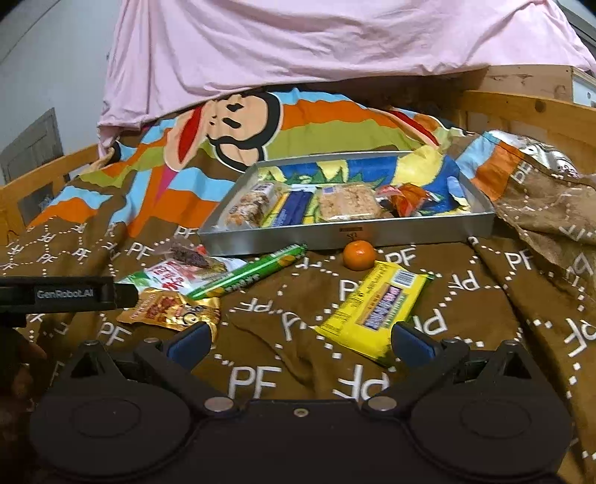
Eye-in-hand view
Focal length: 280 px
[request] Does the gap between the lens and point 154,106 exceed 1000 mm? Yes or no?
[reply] no
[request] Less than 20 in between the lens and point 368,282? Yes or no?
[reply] yes
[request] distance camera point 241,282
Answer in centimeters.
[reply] 27.6 cm.
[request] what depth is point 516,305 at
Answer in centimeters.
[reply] The depth is 15.9 cm.
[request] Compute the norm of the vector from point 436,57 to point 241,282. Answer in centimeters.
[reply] About 64.6 cm, straight-line.
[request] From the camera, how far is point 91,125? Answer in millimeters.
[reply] I'd estimate 954 mm.
